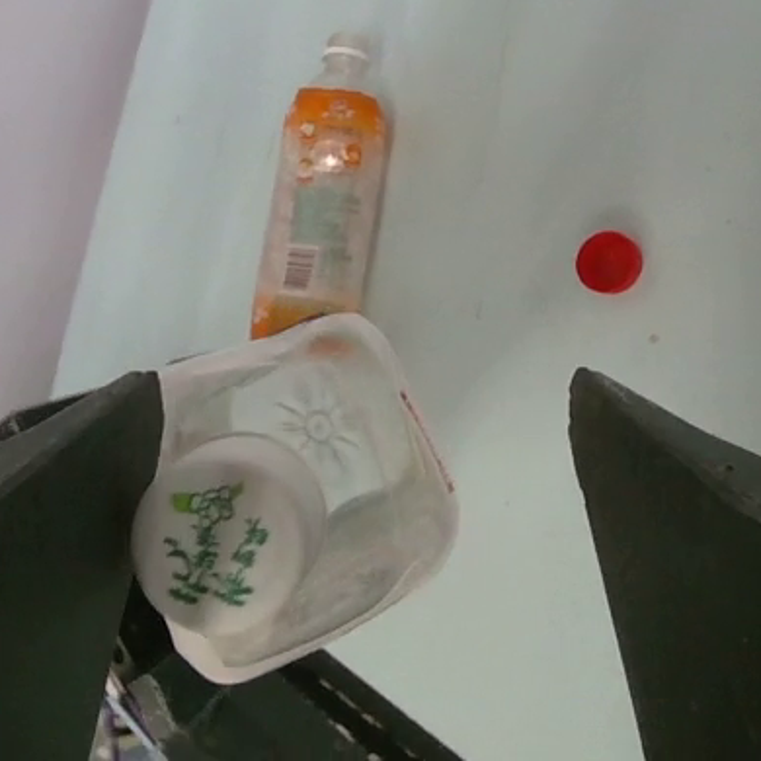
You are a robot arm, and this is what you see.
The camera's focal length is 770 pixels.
Q: If the true camera distance of the orange bottle at 332,160 were mistakenly recorded as the distance of the small round white plastic cap at 229,531, would the recorded value for the small round white plastic cap at 229,531 be too high or too low?
A: too high
Q: Suppose a haze effect is added that grows stronger toward the top of the picture; which of the small round white plastic cap at 229,531 or the orange bottle at 332,160 looks hazier?
A: the orange bottle
